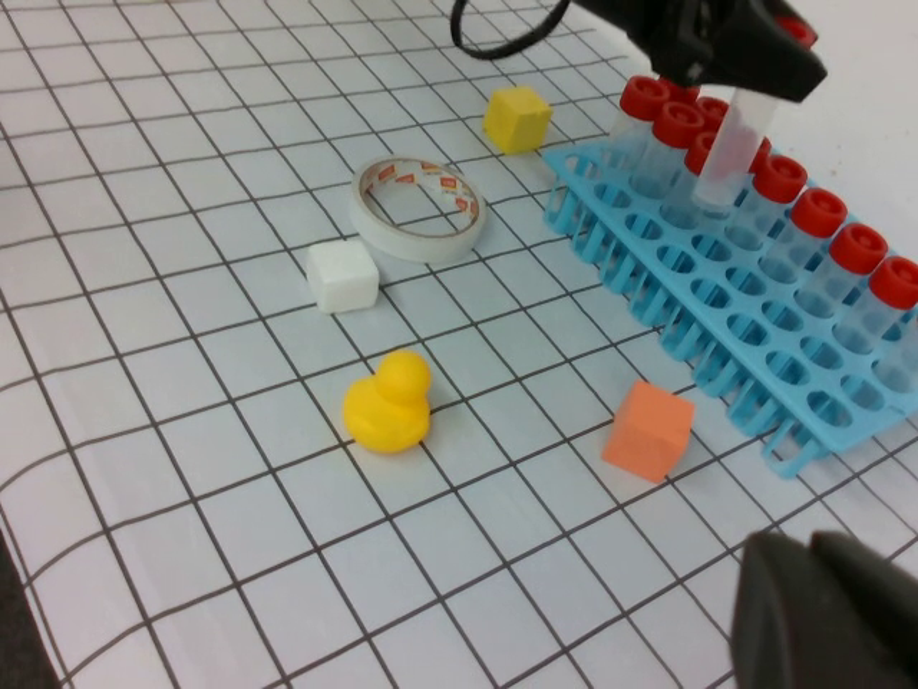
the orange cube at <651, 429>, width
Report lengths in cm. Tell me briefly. 3.9 centimeters or so.
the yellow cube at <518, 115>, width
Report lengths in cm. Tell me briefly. 4.8 centimeters or so.
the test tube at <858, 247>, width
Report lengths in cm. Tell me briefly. 2.3 centimeters or so.
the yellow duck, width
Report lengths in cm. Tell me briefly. 4.4 centimeters or so.
